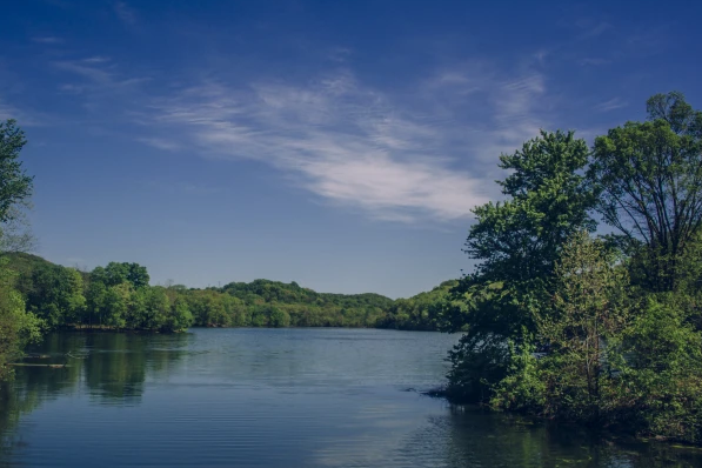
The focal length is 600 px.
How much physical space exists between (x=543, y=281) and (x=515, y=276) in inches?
59.4

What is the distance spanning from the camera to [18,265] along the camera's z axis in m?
54.7

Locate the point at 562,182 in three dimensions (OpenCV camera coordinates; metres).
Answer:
(11.37, -2.72, 33.16)

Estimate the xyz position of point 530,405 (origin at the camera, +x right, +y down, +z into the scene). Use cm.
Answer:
(897, 858, 3027)

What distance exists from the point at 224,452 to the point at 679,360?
700 inches

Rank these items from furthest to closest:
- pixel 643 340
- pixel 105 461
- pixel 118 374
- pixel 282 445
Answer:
pixel 118 374
pixel 643 340
pixel 282 445
pixel 105 461

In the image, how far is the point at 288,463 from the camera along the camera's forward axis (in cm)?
1909

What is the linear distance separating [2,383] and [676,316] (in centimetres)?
3661

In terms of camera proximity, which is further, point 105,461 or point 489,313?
point 489,313

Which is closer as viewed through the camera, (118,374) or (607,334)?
(607,334)

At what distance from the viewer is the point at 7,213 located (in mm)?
34657

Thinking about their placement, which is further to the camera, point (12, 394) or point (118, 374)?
point (118, 374)

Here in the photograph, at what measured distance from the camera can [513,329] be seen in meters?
31.9

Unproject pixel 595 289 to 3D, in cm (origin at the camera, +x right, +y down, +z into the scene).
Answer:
(1084, 251, 2723)

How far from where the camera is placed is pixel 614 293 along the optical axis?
28.0 meters

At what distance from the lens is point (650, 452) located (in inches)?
879

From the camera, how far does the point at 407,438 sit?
2416 cm

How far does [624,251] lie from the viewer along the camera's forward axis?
3570 centimetres

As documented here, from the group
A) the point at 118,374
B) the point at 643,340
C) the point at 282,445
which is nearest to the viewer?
the point at 282,445

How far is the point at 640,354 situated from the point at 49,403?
91.5ft

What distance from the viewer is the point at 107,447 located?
2049 cm

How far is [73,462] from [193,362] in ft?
122

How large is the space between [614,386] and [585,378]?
4.01 ft
